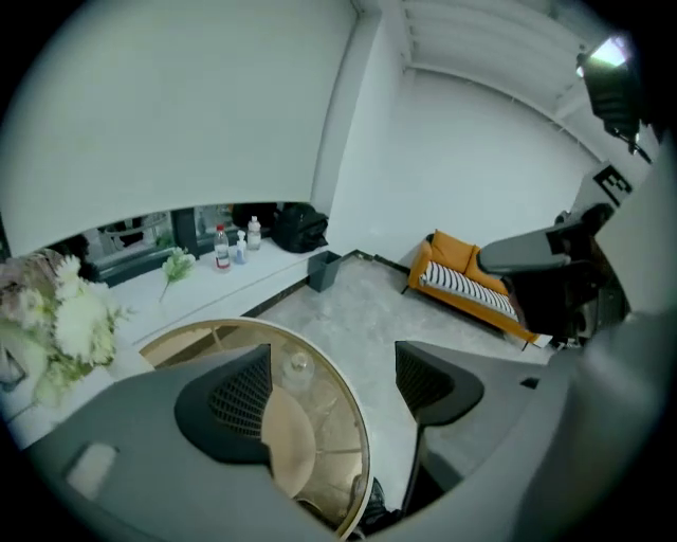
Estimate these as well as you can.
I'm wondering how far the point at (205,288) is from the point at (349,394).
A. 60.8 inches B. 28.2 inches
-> B. 28.2 inches
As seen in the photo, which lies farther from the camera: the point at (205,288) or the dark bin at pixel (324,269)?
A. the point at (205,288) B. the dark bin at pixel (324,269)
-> B. the dark bin at pixel (324,269)
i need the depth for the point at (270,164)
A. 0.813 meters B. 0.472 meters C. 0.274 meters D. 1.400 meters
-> A. 0.813 meters
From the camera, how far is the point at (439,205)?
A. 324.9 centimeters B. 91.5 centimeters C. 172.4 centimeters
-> C. 172.4 centimeters
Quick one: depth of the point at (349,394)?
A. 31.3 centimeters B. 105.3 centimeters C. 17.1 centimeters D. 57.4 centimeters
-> A. 31.3 centimeters
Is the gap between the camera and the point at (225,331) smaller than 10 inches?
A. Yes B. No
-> B. No
